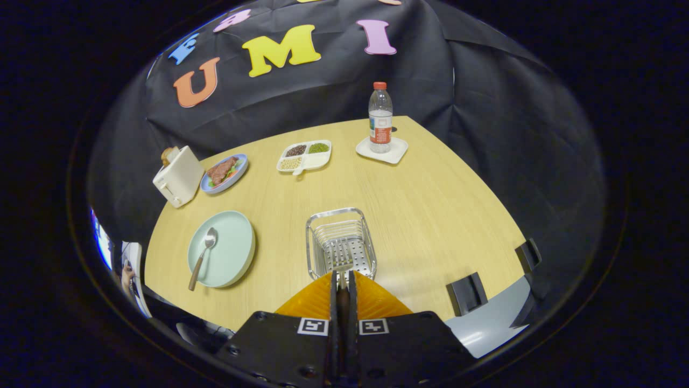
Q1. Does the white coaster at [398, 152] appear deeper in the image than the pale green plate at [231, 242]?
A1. Yes

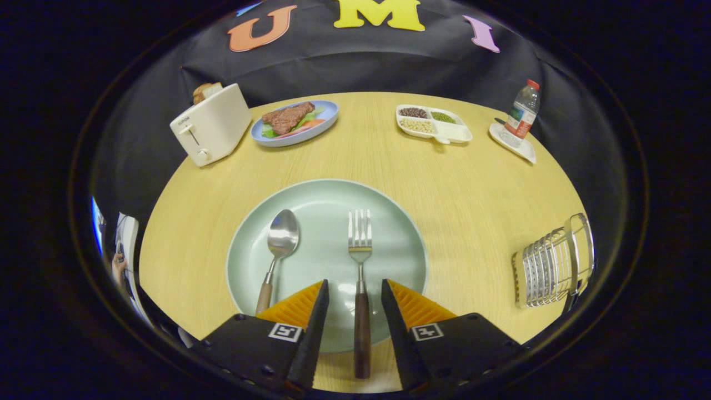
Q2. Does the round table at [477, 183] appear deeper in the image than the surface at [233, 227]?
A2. Yes

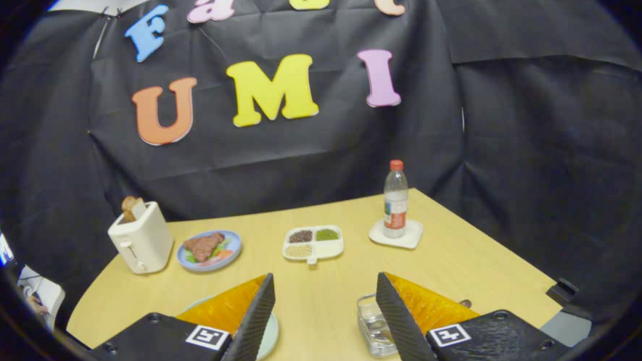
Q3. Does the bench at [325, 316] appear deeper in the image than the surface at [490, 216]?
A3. No

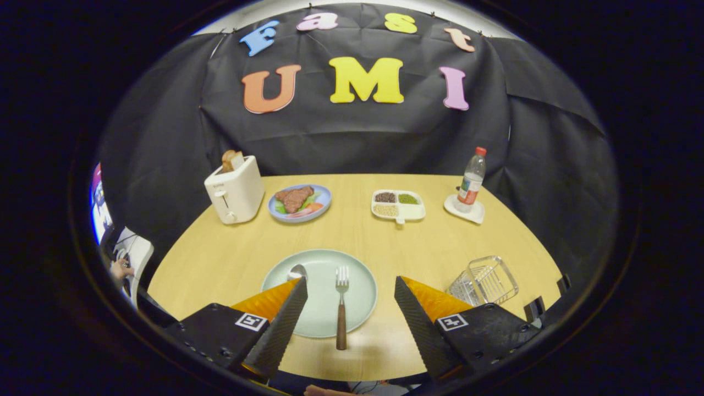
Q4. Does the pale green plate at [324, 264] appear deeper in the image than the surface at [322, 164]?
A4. No

